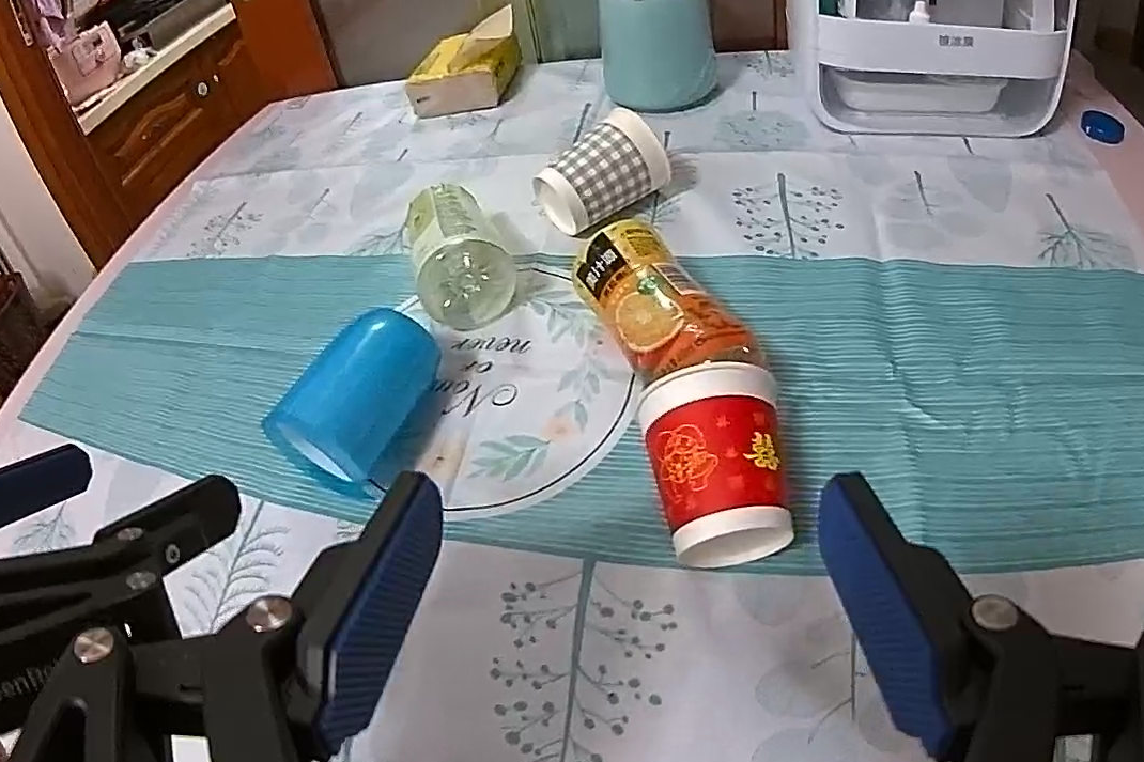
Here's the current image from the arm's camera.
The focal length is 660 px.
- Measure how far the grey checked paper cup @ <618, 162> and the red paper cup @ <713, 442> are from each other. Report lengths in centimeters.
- 25.1 centimeters.
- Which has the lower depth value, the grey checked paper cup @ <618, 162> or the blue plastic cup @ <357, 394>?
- The blue plastic cup.
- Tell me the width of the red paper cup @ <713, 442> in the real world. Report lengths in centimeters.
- 5.6 centimeters.
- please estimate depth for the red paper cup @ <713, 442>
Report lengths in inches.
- 10.8 inches.
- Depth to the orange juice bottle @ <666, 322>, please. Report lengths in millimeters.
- 329 millimeters.
